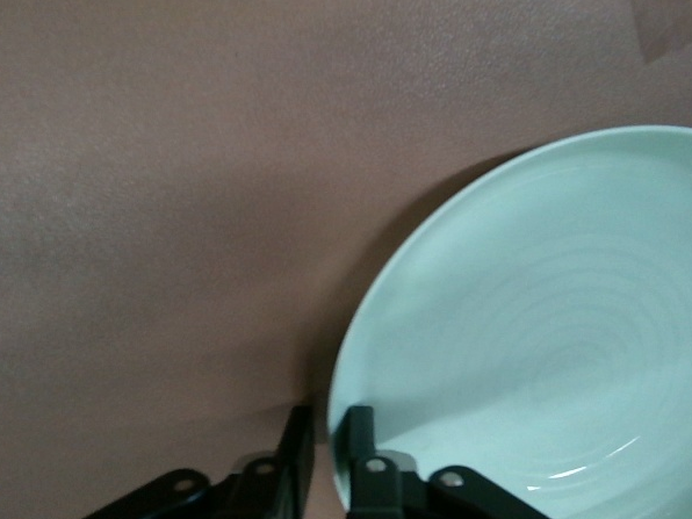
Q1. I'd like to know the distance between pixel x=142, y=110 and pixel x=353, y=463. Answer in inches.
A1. 4.5 inches

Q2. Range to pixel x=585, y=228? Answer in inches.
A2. 5.5 inches

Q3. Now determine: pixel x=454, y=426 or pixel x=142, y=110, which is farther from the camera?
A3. pixel x=454, y=426

